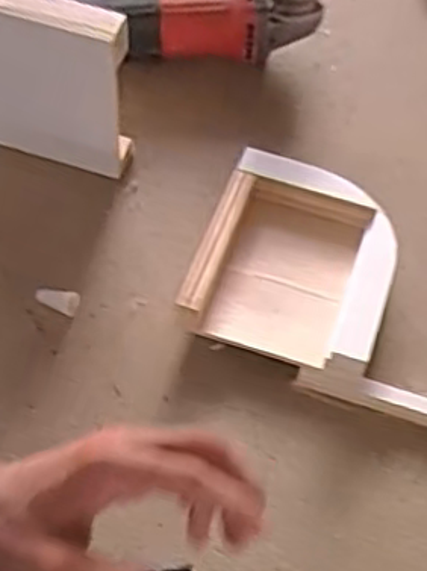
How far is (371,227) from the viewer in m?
0.75

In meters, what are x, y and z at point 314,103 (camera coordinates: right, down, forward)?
(0.090, -0.161, 0.836)

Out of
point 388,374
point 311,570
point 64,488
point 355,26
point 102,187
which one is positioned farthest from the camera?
point 355,26

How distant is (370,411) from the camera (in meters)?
0.68

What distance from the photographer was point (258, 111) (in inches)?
32.88

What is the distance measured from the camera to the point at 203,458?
42.6 centimetres

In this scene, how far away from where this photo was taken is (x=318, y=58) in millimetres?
876

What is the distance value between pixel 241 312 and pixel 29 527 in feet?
1.07

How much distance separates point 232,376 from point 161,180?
203 mm

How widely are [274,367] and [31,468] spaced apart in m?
0.30

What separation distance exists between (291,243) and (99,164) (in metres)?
0.18

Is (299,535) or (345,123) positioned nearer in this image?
(299,535)

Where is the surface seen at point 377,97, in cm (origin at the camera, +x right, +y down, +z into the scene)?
(15.1, -17.0, 85.9)

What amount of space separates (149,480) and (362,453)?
0.956ft

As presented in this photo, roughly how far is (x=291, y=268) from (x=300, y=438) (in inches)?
5.77

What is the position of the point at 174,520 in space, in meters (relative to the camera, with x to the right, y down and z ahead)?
(-0.027, 0.168, 0.613)

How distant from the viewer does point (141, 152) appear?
31.82 inches

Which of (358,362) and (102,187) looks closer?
(358,362)

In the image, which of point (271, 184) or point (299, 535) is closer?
point (299, 535)

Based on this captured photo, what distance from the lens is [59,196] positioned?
0.78 metres

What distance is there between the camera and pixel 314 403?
2.244 feet

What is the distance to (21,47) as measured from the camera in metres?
0.70

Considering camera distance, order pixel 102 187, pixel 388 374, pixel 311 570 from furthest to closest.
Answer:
pixel 102 187 > pixel 388 374 > pixel 311 570
